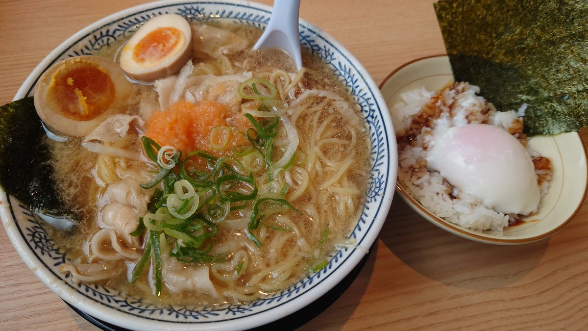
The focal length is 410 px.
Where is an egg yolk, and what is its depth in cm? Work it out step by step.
Location: (80, 90)
Edge pixels: (46, 93), (114, 88)
Apparent span = sqrt((114 - 46)**2 + (93 - 88)**2) = 68 px
True span ~ 3.6 cm
Distance from the camera = focal length * true span / apparent span = 410 * 3.6 / 68 = 21.7 cm
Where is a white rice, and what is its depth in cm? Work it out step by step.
Location: (432, 182)
Edge pixels: (433, 92), (472, 229)
Apparent span = sqrt((472 - 433)**2 + (229 - 92)**2) = 142 px
True span ~ 8.3 cm
Distance from the camera = focal length * true span / apparent span = 410 * 8.3 / 142 = 24.0 cm
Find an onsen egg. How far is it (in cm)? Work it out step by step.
Location: (487, 167)
Edge pixels: (438, 138), (538, 199)
Apparent span = sqrt((538 - 438)**2 + (199 - 138)**2) = 117 px
True span ~ 6.4 cm
Distance from the camera = focal length * true span / apparent span = 410 * 6.4 / 117 = 22.4 cm
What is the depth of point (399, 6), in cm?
30.7
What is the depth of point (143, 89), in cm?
23.2
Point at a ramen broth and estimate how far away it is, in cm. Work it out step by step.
Location: (276, 233)
Edge pixels: (64, 249), (368, 141)
Apparent span = sqrt((368 - 64)**2 + (249 - 141)**2) = 323 px
True span ~ 15.8 cm
Distance from the camera = focal length * true span / apparent span = 410 * 15.8 / 323 = 20.1 cm
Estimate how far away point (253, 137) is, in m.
0.21
